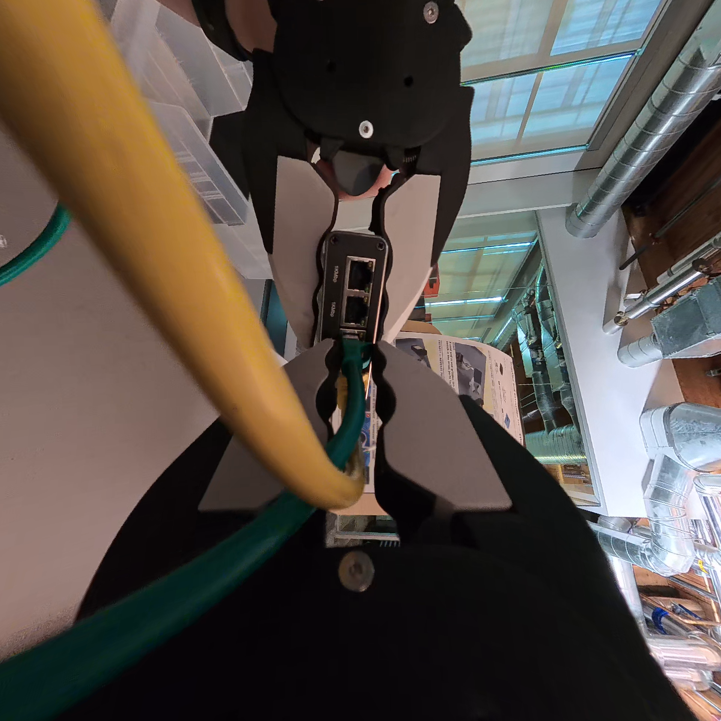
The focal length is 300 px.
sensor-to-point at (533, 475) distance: 7 cm
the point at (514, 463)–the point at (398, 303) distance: 10 cm
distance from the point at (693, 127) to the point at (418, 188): 388 cm
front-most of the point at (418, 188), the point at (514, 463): The point at (514, 463)
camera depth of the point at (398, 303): 16 cm
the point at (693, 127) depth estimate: 240 cm
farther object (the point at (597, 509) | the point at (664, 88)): The point at (597, 509)
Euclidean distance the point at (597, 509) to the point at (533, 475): 317 cm
